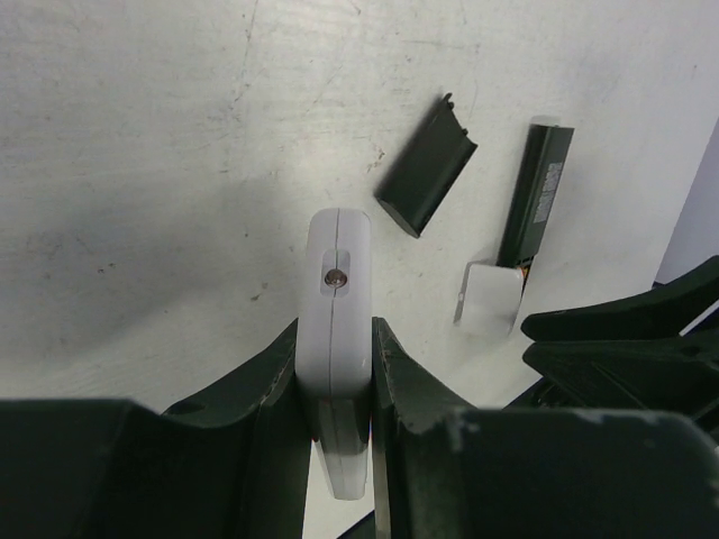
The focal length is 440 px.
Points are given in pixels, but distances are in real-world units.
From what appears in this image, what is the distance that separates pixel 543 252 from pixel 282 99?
27.4 centimetres

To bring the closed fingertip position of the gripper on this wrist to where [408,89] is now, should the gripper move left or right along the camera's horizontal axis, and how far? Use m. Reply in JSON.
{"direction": "right", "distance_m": 0.028}

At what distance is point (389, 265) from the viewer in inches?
9.25

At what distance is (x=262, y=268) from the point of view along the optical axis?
0.181 metres

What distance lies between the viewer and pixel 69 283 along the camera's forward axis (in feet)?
0.441

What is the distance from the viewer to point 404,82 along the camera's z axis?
0.194 metres

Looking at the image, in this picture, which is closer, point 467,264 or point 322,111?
point 322,111

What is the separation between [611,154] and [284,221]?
0.335 m

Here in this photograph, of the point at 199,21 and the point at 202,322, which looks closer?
the point at 199,21

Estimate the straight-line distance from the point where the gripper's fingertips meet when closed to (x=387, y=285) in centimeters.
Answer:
9.3

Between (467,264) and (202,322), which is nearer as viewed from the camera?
(202,322)

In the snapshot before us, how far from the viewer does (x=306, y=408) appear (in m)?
0.074

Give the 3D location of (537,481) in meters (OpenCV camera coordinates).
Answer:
(0.013, 0.014, 0.030)

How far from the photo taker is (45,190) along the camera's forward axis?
12.1 cm

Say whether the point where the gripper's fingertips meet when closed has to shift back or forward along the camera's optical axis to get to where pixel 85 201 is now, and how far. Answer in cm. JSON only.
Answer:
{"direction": "back", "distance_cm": 2.0}

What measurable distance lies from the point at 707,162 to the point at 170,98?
0.752 m

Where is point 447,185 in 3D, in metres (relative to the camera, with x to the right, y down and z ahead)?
(0.047, -0.047, 0.232)

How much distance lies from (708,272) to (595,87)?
0.150m

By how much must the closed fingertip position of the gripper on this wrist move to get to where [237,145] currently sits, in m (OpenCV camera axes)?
(-0.037, -0.062, 0.005)

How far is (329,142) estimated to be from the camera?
7.06 inches

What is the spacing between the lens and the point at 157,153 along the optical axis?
13.7cm

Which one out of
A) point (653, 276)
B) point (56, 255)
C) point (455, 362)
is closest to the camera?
point (56, 255)

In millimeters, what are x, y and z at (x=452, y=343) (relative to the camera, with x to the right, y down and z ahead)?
(68, 49, 315)

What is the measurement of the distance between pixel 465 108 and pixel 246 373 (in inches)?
7.51

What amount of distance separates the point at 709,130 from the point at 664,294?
17.99 inches

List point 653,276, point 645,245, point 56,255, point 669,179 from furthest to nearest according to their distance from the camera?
point 653,276 > point 645,245 > point 669,179 > point 56,255

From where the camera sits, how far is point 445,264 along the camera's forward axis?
271 mm
